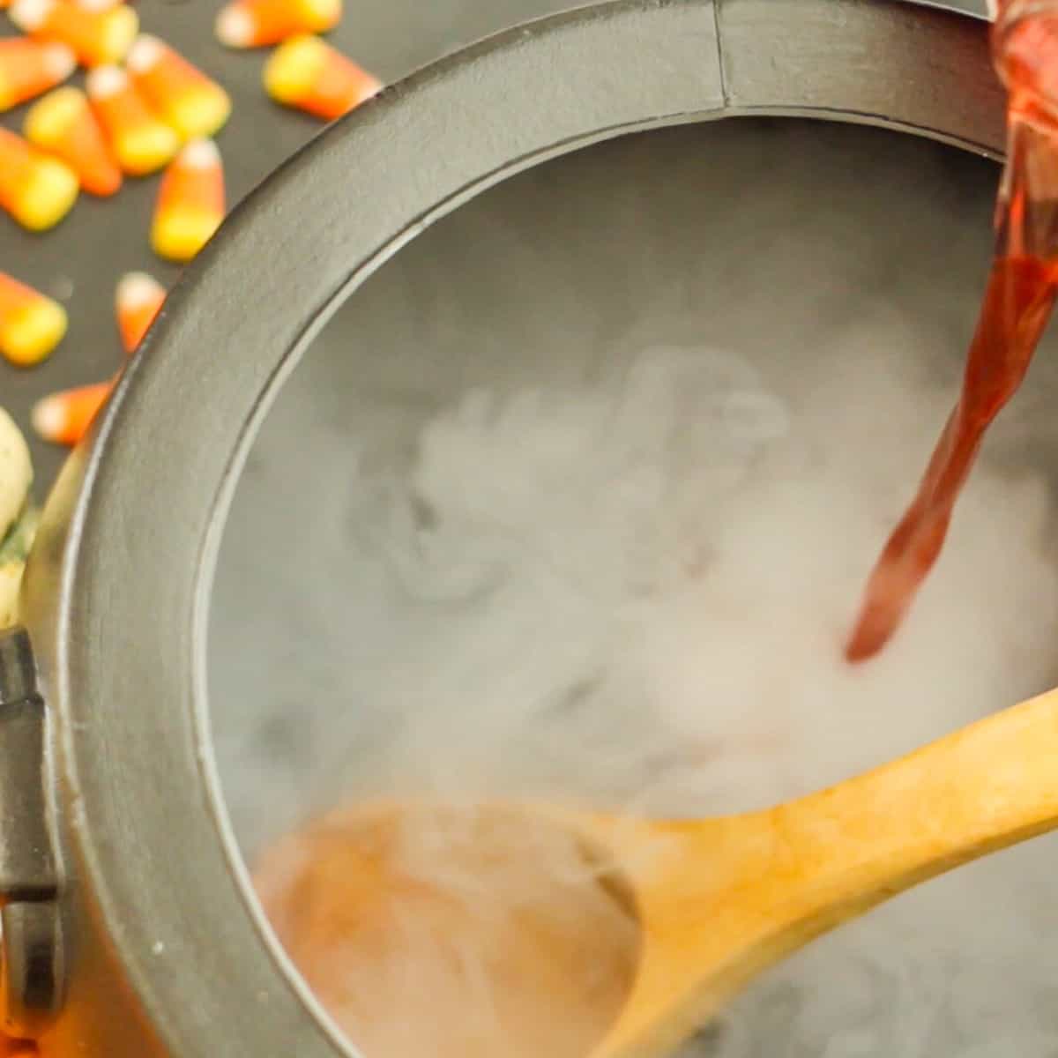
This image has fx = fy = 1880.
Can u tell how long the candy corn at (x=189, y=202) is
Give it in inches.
I'd guess 0.8 inches.
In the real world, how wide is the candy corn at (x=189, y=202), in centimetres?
Just about 1.2 centimetres.
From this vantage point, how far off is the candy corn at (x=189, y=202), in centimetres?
I'd say 31.5 centimetres.
